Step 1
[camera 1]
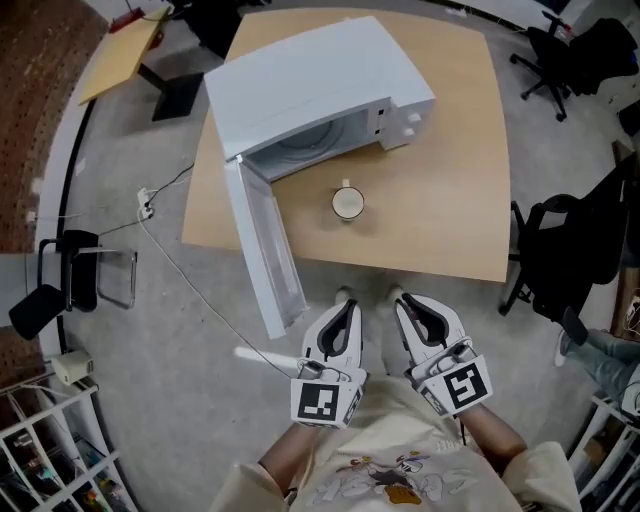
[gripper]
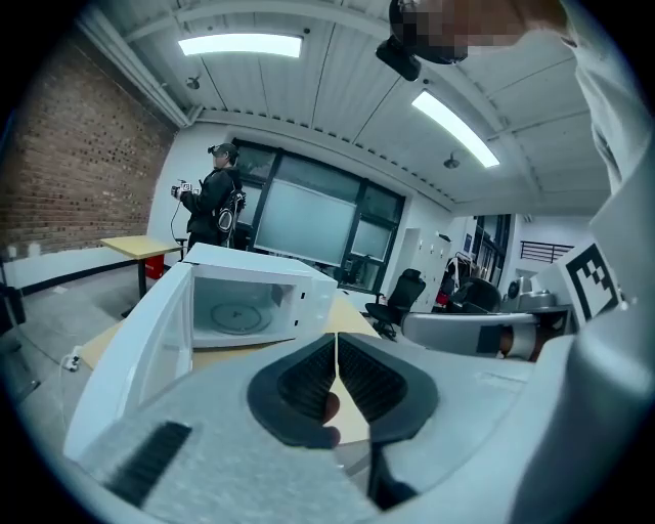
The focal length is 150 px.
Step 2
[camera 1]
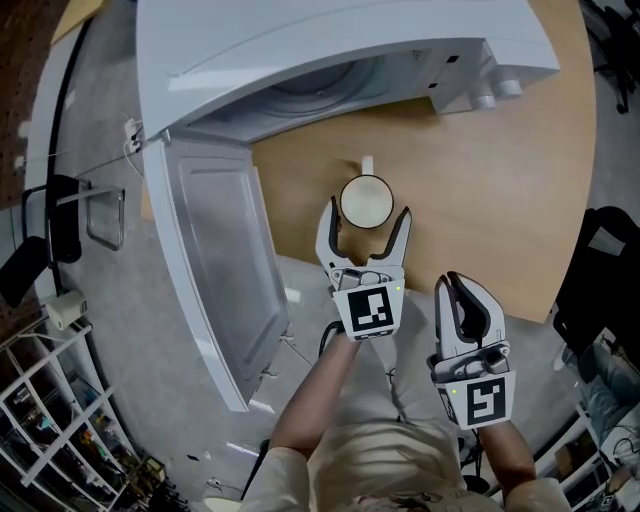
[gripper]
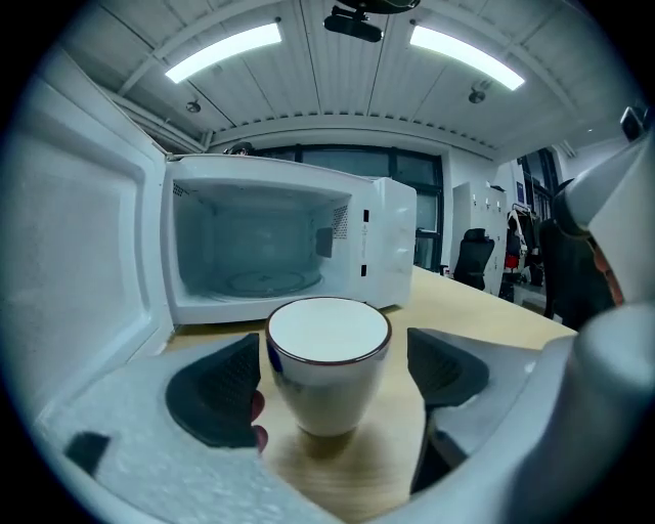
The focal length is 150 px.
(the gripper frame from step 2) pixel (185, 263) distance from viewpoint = 20.3 cm
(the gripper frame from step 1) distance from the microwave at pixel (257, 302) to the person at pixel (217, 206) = 96.1 cm
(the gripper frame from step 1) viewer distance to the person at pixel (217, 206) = 102.7 cm
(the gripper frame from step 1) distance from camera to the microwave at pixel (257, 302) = 57.6 cm
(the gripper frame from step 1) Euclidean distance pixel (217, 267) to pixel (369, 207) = 294.6 cm
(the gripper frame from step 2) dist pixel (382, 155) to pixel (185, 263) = 306.7 cm
